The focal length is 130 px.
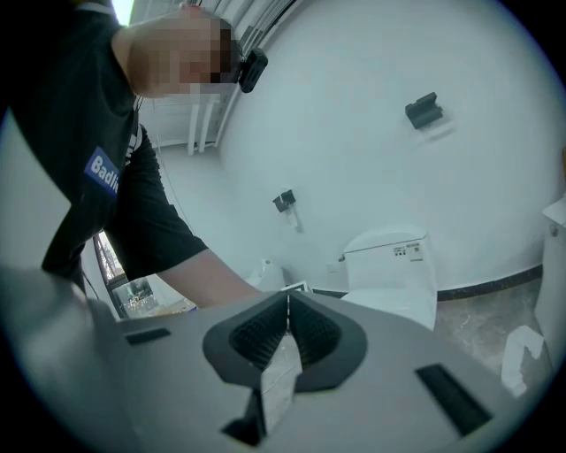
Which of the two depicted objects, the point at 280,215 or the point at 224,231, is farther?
the point at 224,231

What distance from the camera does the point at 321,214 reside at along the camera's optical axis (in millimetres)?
999

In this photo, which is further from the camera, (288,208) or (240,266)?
(240,266)

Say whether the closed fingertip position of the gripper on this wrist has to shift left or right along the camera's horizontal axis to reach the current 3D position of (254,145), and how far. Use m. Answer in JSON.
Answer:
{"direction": "left", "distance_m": 0.329}

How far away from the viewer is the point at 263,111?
1033 millimetres

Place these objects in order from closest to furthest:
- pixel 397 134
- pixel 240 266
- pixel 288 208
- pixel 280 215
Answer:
pixel 397 134 → pixel 288 208 → pixel 280 215 → pixel 240 266

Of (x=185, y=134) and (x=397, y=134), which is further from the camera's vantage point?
(x=185, y=134)

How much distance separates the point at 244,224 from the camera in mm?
1961

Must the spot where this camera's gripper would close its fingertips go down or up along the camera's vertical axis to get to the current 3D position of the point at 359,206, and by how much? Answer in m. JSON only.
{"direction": "up", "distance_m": 0.179}

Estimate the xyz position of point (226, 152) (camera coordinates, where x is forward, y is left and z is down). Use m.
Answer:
(1.752, 0.878, -1.106)

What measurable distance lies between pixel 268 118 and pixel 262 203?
0.88m

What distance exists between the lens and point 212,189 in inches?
72.14

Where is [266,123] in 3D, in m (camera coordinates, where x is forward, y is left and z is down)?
(1.066, 0.179, -0.970)

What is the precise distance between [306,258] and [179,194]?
6.146ft

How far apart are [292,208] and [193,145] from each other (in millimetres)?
1841

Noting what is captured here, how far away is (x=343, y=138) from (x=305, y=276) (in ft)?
4.19

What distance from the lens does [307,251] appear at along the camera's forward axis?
123.5cm

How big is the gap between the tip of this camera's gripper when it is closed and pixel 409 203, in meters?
0.82

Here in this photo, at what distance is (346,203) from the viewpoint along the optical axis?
2.716ft

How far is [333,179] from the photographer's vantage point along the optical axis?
0.83 m

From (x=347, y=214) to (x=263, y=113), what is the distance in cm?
120.3

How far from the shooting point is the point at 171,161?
1557 millimetres

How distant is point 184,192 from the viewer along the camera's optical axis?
5.243ft

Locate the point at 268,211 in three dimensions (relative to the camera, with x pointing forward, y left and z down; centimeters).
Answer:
(145.4, 19.0, -17.2)

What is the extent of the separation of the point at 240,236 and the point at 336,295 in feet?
4.78

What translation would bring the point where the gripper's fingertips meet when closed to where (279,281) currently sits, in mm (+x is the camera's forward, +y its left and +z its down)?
(1241, 54, 530)

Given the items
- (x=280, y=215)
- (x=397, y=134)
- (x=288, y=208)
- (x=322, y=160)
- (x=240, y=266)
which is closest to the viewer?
(x=397, y=134)
